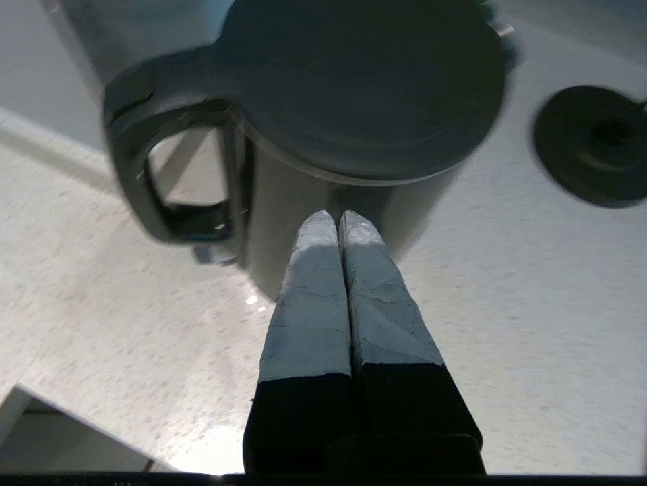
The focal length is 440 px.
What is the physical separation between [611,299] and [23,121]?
21.43 inches

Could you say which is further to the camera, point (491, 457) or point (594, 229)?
point (594, 229)

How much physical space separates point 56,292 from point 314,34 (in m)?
0.313

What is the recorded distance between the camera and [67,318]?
348 millimetres

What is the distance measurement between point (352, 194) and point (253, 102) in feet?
0.166

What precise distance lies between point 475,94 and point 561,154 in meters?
0.316

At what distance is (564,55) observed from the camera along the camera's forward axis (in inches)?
19.63

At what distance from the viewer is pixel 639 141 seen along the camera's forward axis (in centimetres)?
45.1

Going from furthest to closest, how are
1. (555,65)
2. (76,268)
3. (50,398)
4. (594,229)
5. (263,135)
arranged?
(555,65), (594,229), (76,268), (50,398), (263,135)

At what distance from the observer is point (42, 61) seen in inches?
15.50

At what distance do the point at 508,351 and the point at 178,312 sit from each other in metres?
0.277

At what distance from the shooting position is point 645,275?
41.4 centimetres

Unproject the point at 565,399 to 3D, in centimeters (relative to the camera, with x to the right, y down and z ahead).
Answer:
(19.6, 12.8, 36.3)

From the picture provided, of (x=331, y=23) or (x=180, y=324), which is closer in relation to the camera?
(x=331, y=23)

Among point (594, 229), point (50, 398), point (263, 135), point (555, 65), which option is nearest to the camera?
point (263, 135)

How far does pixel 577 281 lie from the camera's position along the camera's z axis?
0.404 meters

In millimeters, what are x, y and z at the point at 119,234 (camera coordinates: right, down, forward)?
(-183, -7, 380)

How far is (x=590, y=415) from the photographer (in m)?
0.360

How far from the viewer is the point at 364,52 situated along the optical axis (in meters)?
0.173

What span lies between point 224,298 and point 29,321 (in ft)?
0.531

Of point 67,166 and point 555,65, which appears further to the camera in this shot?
point 555,65

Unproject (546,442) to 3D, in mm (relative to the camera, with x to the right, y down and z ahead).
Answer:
(174, 156, 348)

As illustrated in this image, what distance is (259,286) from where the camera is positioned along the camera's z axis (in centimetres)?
35.7
